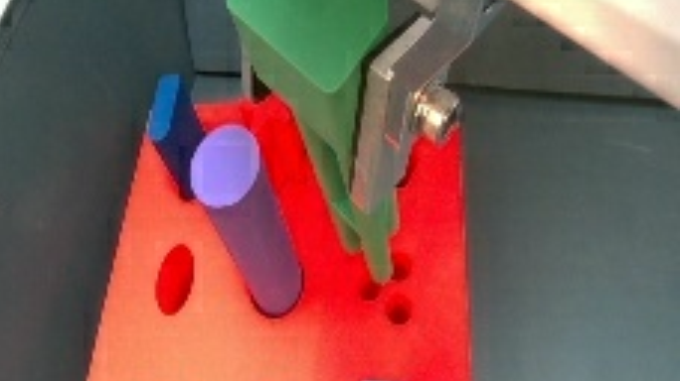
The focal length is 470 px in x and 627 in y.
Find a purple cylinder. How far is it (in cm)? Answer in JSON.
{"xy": [231, 180], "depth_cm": 20.4}
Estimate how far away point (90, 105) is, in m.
0.344
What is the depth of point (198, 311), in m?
0.296
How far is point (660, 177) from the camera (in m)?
0.315
